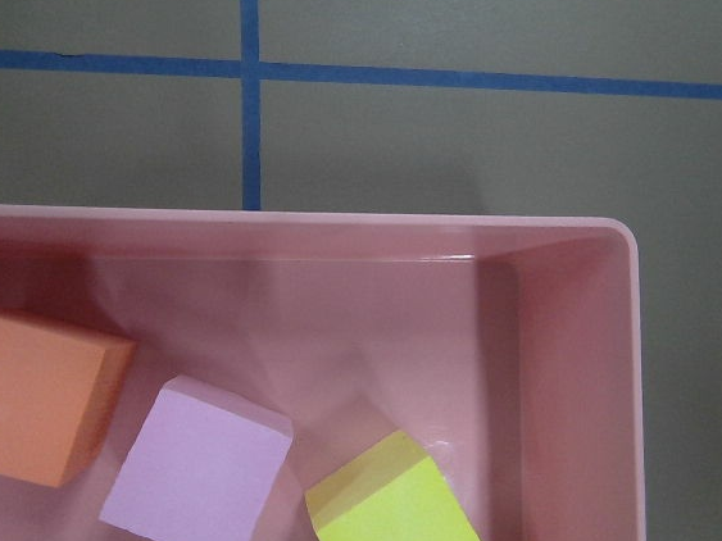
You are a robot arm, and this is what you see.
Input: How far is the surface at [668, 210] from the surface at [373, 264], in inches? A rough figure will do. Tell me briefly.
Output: The distance from the surface at [668, 210] to the surface at [373, 264] is 8 in.
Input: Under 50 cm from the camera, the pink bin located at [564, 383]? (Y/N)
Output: Y
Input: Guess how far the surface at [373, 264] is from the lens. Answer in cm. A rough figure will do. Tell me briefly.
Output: The range from the camera to the surface at [373, 264] is 33 cm.
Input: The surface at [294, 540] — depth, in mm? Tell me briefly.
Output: Looking through the camera, the surface at [294, 540] is about 319 mm away.
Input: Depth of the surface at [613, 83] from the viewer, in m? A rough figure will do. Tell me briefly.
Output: In this image, the depth of the surface at [613, 83] is roughly 0.37 m.
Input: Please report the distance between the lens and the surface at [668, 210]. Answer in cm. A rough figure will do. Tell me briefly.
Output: The surface at [668, 210] lies at roughly 37 cm from the camera.
